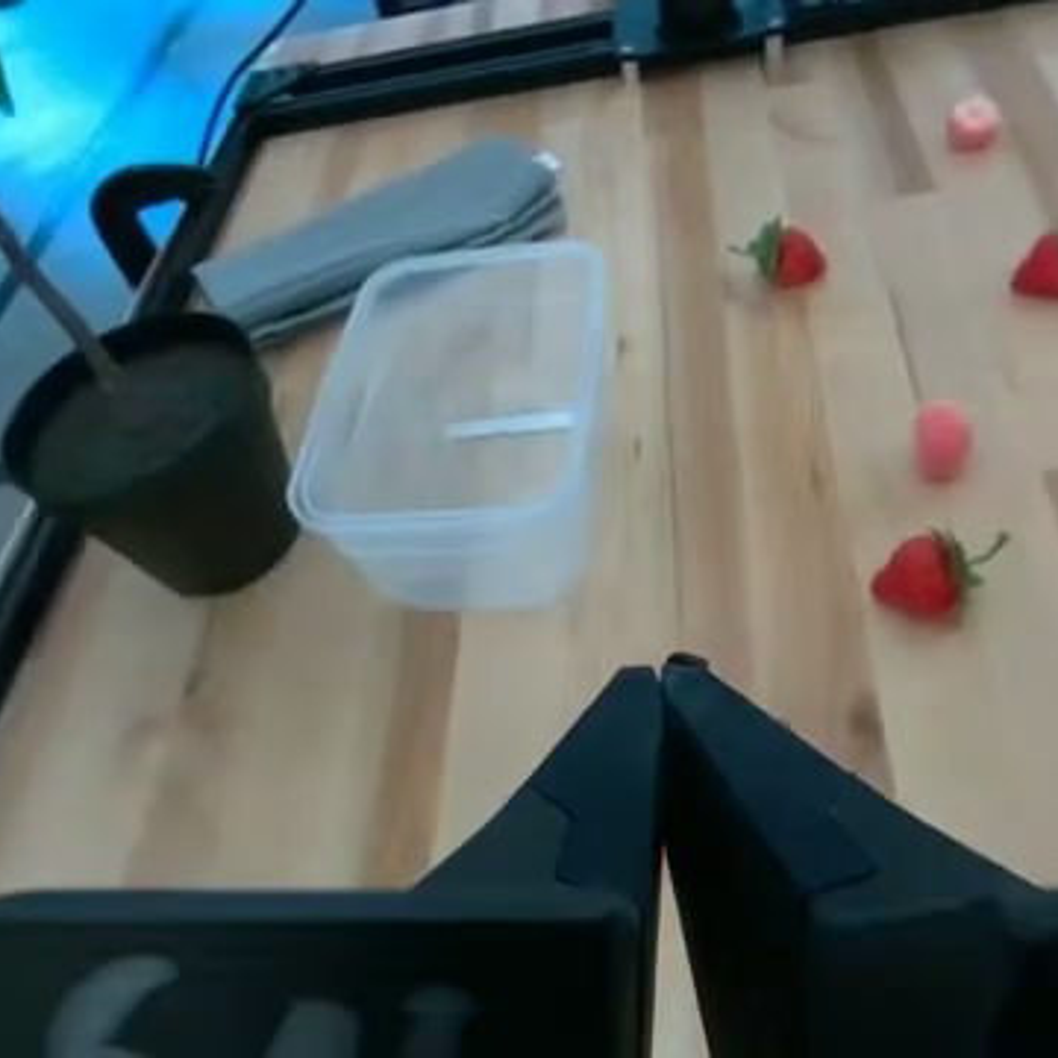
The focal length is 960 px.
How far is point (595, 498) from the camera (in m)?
0.464
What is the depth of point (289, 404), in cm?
55.7
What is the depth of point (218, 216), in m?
0.704
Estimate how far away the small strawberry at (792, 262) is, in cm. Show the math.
Physical size: about 4.1 cm
Edge pixels: (759, 232), (813, 281)
Size in the image = sqrt((813 - 759)^2 + (281 - 232)^2) = 73 px
Distance from the camera = focal length * physical size / size in the image = 960 * 4.1 / 73 = 53.9 cm
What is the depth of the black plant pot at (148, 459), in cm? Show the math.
Physical size: about 9.8 cm
Edge pixels: (64, 519), (271, 408)
Size in the image = sqrt((271 - 64)^2 + (519 - 408)^2) = 235 px
Distance from the camera = focal length * physical size / size in the image = 960 * 9.8 / 235 = 40.0 cm
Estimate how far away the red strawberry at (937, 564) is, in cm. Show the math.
Physical size: about 3.3 cm
Edge pixels: (903, 542), (974, 589)
Size in the image = sqrt((974 - 903)^2 + (589 - 542)^2) = 85 px
Distance from the camera = focal length * physical size / size in the image = 960 * 3.3 / 85 = 37.3 cm
